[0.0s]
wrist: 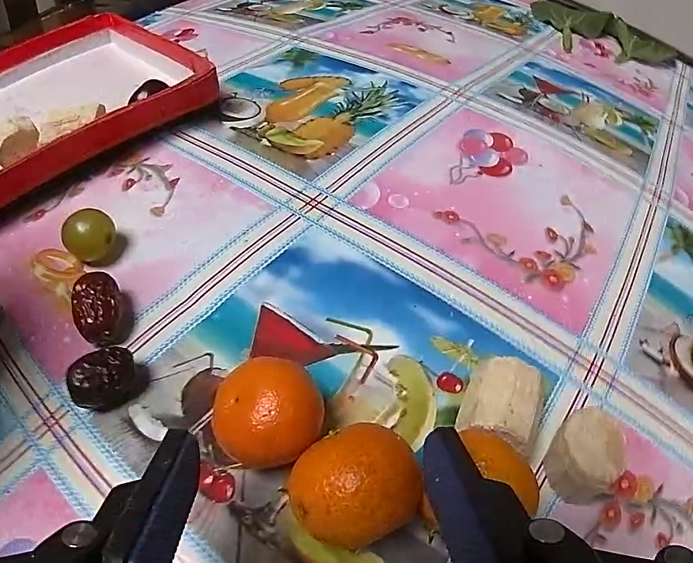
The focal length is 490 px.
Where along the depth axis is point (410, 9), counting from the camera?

439 mm

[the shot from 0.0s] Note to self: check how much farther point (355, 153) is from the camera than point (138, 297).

70 mm

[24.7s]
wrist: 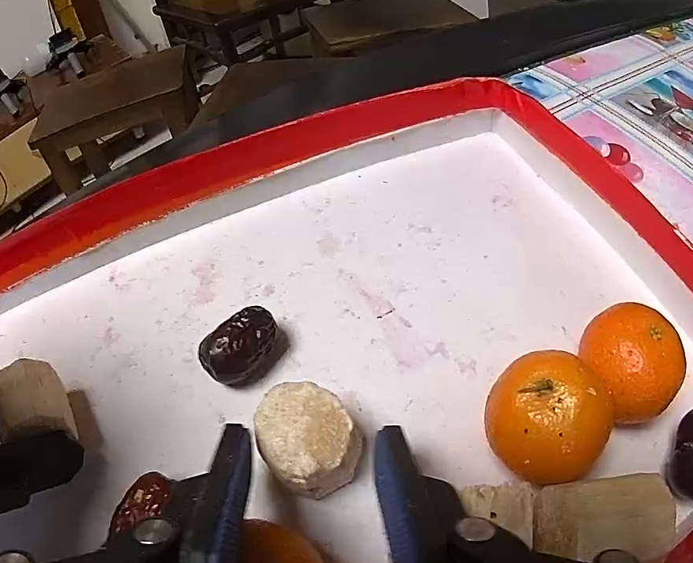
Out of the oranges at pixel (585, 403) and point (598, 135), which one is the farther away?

Point (598, 135)

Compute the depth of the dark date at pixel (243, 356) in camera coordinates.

145 mm

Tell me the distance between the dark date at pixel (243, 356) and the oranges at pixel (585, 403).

99 mm

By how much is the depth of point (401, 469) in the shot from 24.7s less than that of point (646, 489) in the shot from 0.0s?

49 mm

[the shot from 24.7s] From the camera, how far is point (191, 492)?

91 mm

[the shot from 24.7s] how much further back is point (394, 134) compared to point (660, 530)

123 mm

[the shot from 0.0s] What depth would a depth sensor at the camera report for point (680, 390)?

173 mm

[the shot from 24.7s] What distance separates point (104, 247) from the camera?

186 mm

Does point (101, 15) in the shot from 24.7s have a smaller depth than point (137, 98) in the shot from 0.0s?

No

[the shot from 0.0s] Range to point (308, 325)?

184 mm

